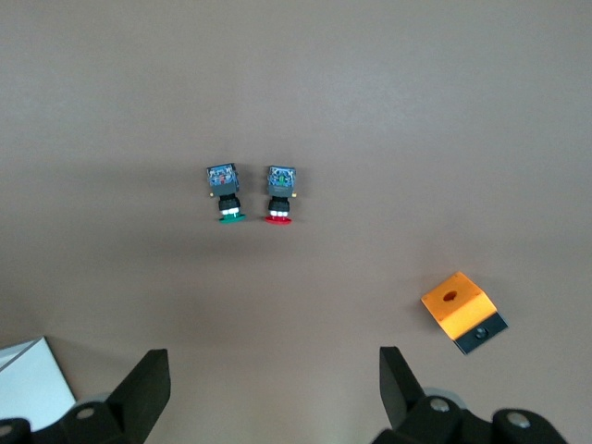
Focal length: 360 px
Q: Does the orange-and-black block at (459, 305) appear on the right-hand side relative to the gripper?
A: yep
Q: Checking: how far is the orange-and-black block at (459, 305) from my camera right now?
A: Approximately 18.8 inches.
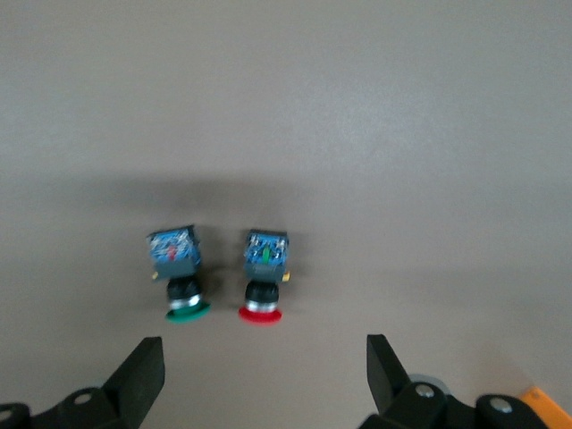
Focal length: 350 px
Q: Does the orange block at (550, 408) appear on the right-hand side relative to the gripper?
A: yep
Q: Checking: how far is the orange block at (550, 408) from my camera right now?
A: Approximately 12.4 inches.
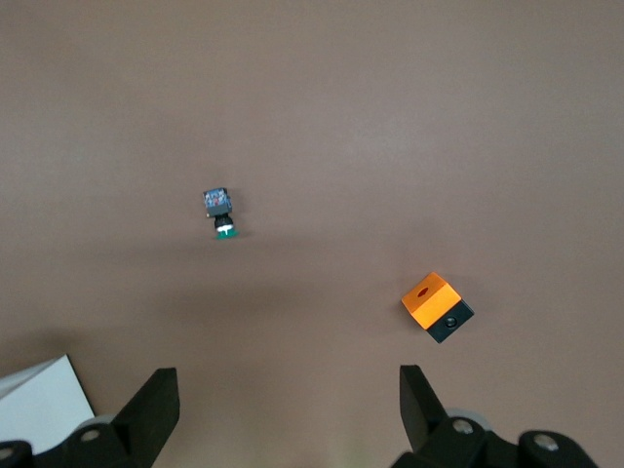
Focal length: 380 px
Q: Does the orange-and-black block at (434, 304) appear on the right-hand side relative to the gripper?
A: yep
Q: Checking: how far is the orange-and-black block at (434, 304) from my camera right now?
A: Approximately 22.0 inches.
